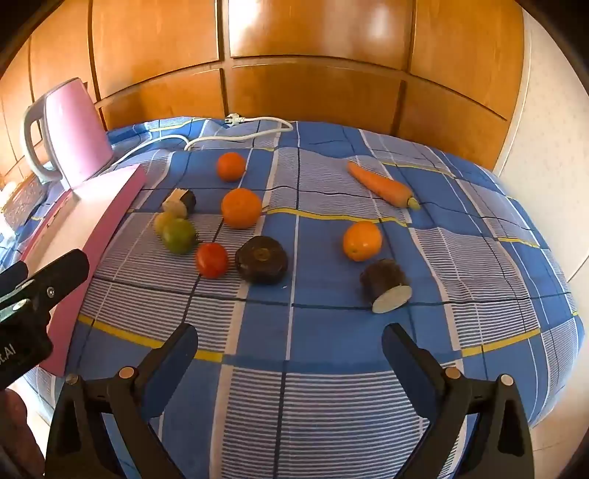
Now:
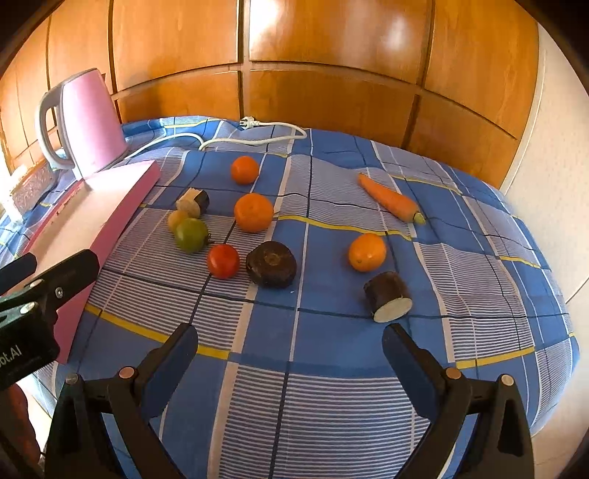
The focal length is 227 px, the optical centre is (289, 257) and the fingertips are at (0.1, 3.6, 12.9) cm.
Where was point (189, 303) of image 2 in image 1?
[179, 306]
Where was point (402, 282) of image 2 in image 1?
[400, 270]
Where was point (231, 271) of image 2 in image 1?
[221, 270]
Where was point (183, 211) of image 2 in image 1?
[169, 213]
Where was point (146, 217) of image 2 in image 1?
[133, 222]
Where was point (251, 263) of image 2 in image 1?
[240, 260]
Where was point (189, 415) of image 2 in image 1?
[186, 421]
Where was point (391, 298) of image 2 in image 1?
[389, 287]
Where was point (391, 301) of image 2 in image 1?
[389, 290]
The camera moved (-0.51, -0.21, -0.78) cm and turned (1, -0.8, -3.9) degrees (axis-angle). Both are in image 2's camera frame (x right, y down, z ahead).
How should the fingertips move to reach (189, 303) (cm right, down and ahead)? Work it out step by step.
In image 1: (179, 306)
Lens distortion: too large to triangulate
Depth ≈ 16.9 cm
Right of the camera ≈ -8.2 cm
Down from the camera ≈ 3.8 cm
From the fingertips = (right, down, depth) - fingertips = (-8.2, 3.8, 16.9) - (0.1, 3.6, 12.9) = (-8.3, 0.2, 4.0) cm
Would closing now pinch that exact spot? no
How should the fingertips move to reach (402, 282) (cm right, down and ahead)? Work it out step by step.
In image 1: (400, 270)
Lens distortion: small
Without the rotation = (400, 270) rotated by (-1, 0.8, 3.9) degrees = (403, 282)
Disparity in x = 403 - 402 = 1 px, too small to triangulate
Depth ≈ 16.2 cm
Right of the camera ≈ 8.9 cm
Down from the camera ≈ 2.0 cm
From the fingertips = (right, down, depth) - fingertips = (8.9, 2.0, 16.2) - (0.1, 3.6, 12.9) = (8.8, -1.6, 3.3) cm
Would closing now pinch that exact spot? no
